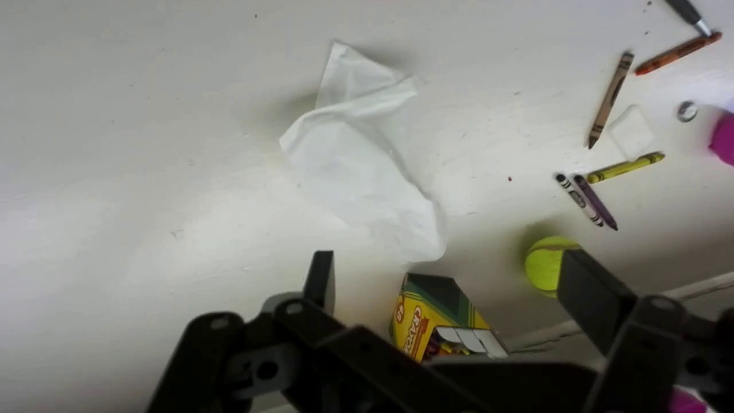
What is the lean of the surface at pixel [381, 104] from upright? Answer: 82 degrees
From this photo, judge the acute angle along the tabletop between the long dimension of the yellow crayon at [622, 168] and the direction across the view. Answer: 15 degrees
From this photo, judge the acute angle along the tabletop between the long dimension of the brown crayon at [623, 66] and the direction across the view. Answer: 76 degrees
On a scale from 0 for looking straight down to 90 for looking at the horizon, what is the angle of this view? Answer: 26 degrees
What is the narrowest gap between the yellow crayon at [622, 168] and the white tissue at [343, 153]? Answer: 17 cm
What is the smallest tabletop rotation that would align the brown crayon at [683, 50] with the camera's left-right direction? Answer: 23 degrees
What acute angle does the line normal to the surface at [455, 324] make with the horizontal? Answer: 4 degrees
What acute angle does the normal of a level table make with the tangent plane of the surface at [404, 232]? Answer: 40 degrees
